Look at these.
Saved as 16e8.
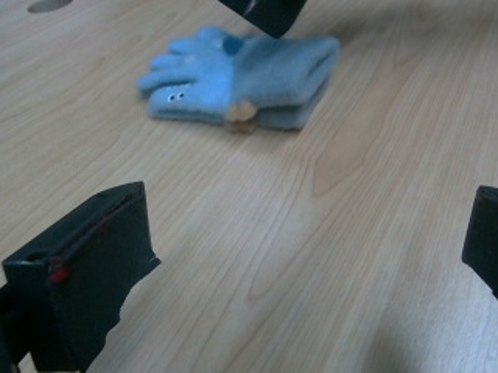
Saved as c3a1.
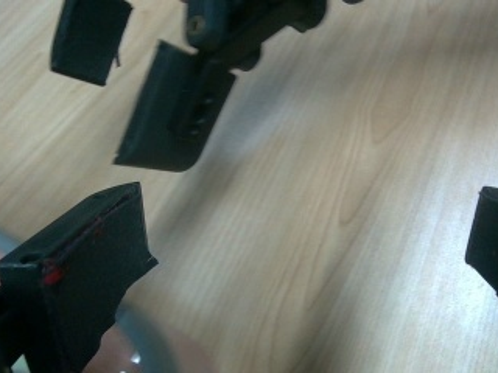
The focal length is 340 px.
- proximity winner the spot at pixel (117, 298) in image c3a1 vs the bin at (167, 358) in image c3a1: the spot at pixel (117, 298) in image c3a1
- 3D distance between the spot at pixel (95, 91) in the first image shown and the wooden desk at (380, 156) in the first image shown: 21 cm
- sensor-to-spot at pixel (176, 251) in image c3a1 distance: 20 cm
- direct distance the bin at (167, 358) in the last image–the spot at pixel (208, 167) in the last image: 11 cm
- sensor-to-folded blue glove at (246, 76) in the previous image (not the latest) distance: 21 cm
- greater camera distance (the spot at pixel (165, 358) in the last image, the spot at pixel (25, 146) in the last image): the spot at pixel (25, 146) in the last image
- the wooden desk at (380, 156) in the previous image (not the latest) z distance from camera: 17 cm
